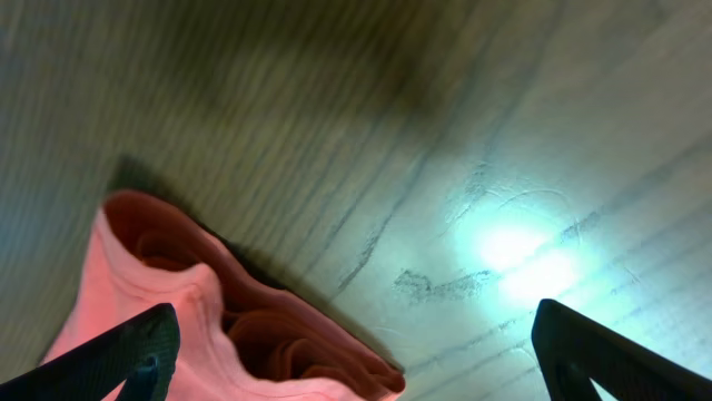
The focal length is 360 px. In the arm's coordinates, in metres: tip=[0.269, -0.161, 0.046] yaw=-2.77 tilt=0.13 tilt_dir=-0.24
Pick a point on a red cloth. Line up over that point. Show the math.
Red cloth: pixel (265, 351)
Where the gripper would land: (368, 231)
Error right in the image ≈ -0.046 m
Error up in the image ≈ -0.057 m
Image right, in the arm's axes = (cos(yaw), sin(yaw)) = (cos(-2.77), sin(-2.77)) = (-0.932, -0.363)
Image up, in the arm's axes = (-sin(yaw), cos(yaw)) = (0.363, -0.932)
Move = error right * image right + error up * image up = -0.046 * (-0.932, -0.363) + (-0.057) * (0.363, -0.932) = (0.022, 0.070) m
New position = tip + move = (0.269, -0.161) + (0.022, 0.070) = (0.291, -0.091) m
Distance to move = sqrt(0.022^2 + 0.070^2) = 0.073 m
Lined up to begin with (within 0.02 m)? 0.073 >= 0.02, so no
